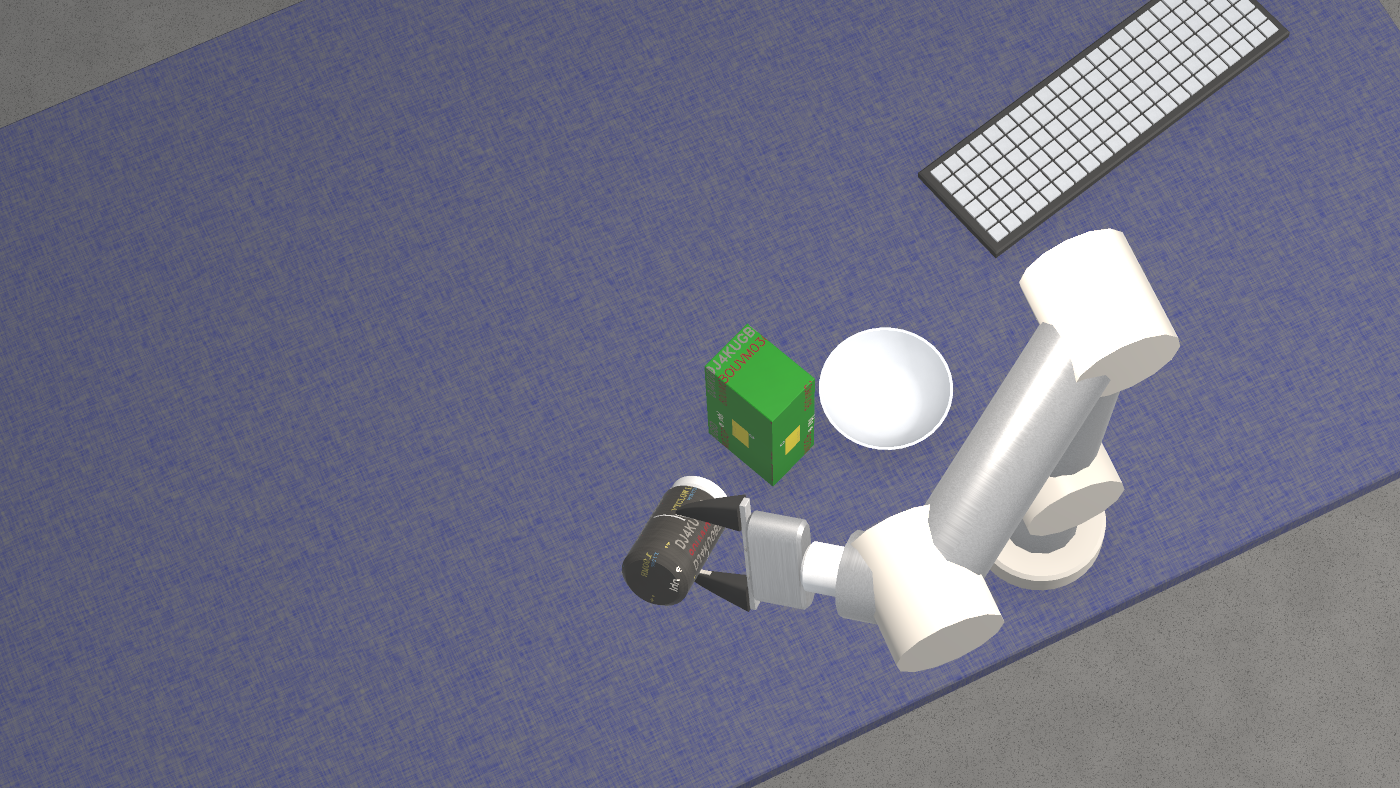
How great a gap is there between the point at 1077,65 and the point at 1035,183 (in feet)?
0.514

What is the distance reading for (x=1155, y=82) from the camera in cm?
333.5

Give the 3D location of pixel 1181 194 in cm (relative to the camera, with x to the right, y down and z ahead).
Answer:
(52.7, -21.8, 329.3)

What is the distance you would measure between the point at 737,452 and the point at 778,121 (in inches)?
16.05

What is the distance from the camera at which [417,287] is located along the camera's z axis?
3.273 metres

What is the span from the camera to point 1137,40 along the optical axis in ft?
11.006

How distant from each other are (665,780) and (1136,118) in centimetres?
90.8

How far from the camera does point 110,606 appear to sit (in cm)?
313.3

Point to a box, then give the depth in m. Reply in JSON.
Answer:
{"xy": [760, 404], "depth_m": 3.017}

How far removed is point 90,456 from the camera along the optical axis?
3203 mm

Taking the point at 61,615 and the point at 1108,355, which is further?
the point at 61,615

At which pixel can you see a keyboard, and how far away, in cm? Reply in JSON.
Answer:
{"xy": [1096, 113], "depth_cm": 332.1}

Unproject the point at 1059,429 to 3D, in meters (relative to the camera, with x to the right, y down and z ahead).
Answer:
(0.316, 0.031, 2.645)

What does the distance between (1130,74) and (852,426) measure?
0.525 meters

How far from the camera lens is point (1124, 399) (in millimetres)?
3196

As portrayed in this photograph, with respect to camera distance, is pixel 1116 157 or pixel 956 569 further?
pixel 1116 157

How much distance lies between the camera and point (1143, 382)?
3203 mm

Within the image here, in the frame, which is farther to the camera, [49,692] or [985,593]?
[49,692]

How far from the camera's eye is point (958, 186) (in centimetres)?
328.6
